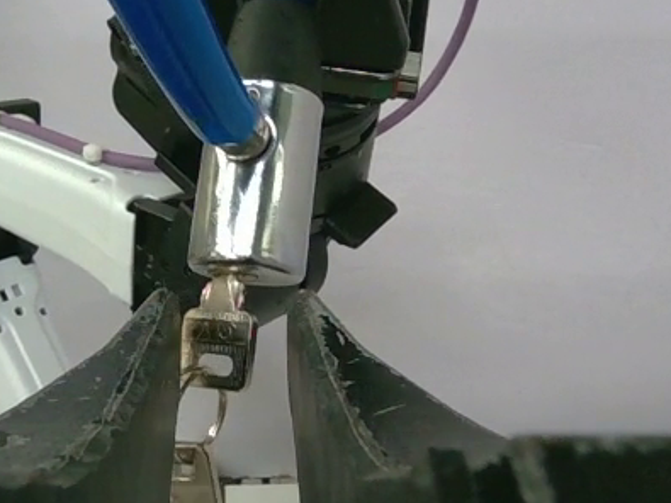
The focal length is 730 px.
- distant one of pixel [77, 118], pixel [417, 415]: Pixel [77, 118].
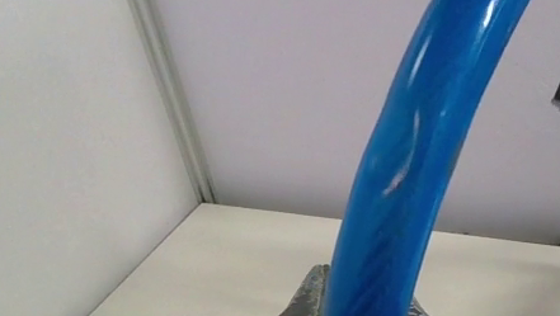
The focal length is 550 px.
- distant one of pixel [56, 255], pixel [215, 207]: Pixel [215, 207].
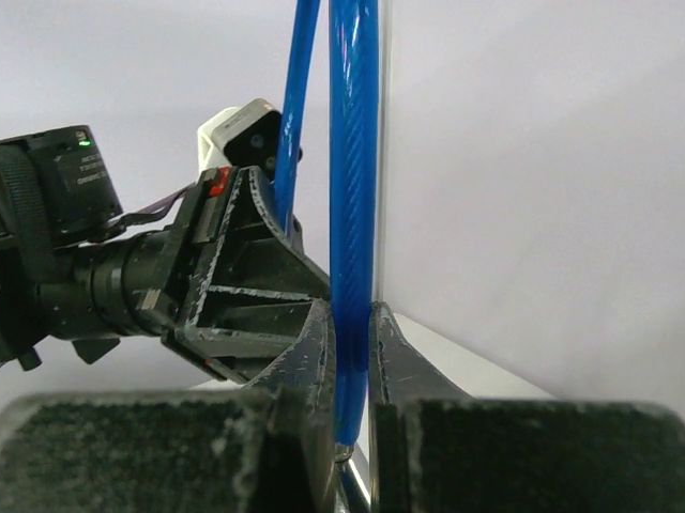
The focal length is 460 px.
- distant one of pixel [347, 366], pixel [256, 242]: Pixel [256, 242].
